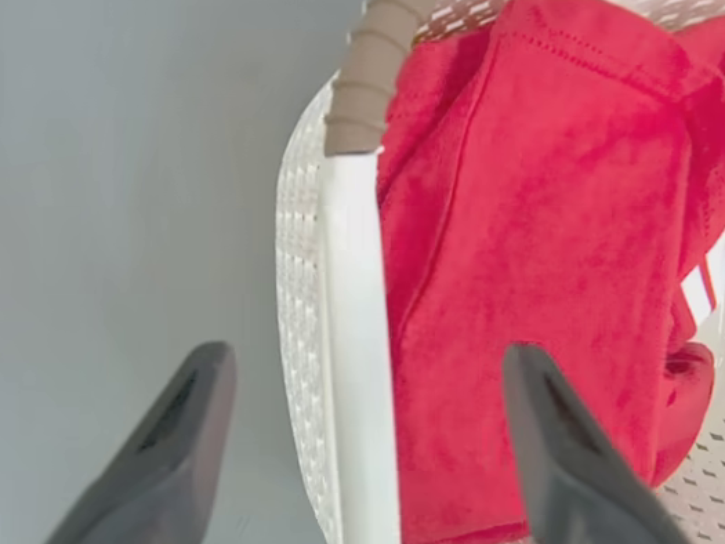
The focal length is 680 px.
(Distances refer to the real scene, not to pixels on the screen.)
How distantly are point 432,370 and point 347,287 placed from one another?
8.7cm

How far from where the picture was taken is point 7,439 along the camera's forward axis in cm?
22.3

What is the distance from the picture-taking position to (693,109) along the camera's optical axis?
195mm

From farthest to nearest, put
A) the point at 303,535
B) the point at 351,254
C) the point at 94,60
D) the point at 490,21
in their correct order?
the point at 303,535, the point at 94,60, the point at 490,21, the point at 351,254

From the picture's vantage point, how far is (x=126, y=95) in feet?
0.745

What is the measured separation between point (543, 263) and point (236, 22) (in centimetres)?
13.3

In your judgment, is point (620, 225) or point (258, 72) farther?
point (258, 72)

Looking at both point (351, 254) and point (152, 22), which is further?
point (152, 22)

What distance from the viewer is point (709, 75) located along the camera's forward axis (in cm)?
19.2

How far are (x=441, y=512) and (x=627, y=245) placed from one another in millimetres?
95

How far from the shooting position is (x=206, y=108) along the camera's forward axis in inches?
9.29

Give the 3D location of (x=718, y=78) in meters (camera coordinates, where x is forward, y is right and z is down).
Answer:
(0.194, 0.099, -0.054)

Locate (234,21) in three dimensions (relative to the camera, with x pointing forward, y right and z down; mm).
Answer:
(237, -44, -85)

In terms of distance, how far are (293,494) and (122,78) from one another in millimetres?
166

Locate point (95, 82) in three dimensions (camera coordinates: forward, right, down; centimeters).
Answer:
(22.3, -8.7, -6.2)

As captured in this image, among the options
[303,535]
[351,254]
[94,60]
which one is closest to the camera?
[351,254]

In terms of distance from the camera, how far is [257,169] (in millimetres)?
244

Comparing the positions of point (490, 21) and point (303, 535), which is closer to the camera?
point (490, 21)

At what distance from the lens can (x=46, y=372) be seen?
8.86 inches

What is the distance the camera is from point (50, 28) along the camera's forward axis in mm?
217

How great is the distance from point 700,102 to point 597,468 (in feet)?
0.490

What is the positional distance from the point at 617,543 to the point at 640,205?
140 millimetres

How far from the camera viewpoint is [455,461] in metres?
0.193
